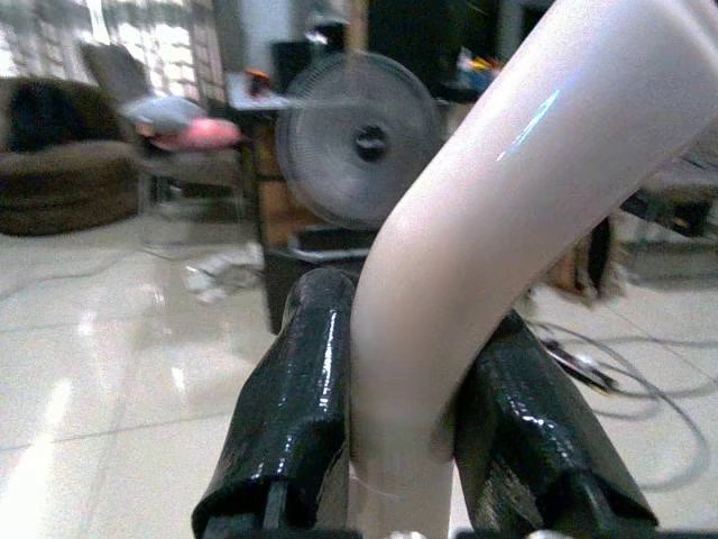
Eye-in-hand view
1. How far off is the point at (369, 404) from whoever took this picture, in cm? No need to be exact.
Close to 7 cm.
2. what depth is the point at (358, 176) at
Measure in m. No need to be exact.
Close to 1.13 m.
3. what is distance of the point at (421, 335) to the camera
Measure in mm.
I'd say 64 mm.
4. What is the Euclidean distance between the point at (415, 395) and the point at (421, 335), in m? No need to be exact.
It comes to 0.01 m.
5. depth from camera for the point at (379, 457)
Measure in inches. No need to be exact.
That's 3 in.
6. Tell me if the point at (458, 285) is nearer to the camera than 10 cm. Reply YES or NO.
YES.
